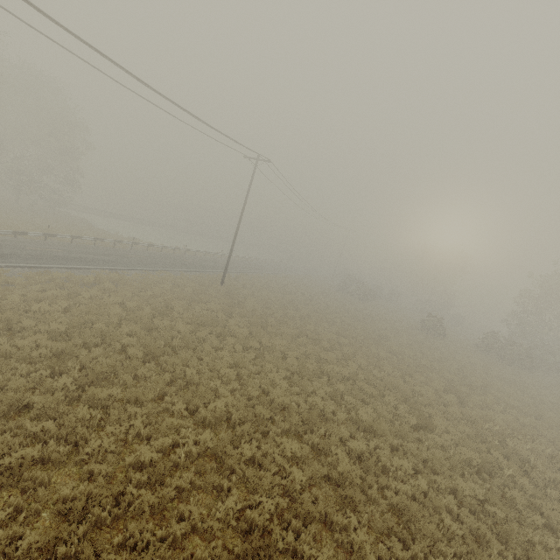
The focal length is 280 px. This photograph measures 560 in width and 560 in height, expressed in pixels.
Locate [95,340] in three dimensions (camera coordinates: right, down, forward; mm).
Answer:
(-7154, 2362, 10875)

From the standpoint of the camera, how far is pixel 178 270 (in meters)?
27.3

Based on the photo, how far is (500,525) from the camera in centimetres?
754

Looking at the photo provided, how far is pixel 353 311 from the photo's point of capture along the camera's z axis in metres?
34.3

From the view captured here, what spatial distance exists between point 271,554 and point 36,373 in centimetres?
838

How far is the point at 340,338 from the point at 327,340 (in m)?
1.64

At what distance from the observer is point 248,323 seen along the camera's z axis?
19000 mm

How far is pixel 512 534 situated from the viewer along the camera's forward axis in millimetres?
7500

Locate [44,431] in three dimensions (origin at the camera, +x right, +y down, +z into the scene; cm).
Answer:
(-558, 359, 662)

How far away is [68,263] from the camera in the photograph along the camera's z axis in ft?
62.2

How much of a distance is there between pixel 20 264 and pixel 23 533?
1666cm

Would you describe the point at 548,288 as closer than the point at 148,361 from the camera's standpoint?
No

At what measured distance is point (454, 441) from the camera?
11.6 meters

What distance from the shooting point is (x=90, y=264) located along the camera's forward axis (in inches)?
797

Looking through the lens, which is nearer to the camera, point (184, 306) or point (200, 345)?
point (200, 345)

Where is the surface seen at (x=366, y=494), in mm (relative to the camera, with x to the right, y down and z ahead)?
(2381, 5934, 7734)

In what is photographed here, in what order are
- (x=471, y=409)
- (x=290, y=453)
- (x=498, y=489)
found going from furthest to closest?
(x=471, y=409), (x=498, y=489), (x=290, y=453)

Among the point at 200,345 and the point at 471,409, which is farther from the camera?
the point at 471,409

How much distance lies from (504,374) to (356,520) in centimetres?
2513

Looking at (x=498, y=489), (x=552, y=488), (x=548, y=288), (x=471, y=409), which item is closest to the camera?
(x=498, y=489)
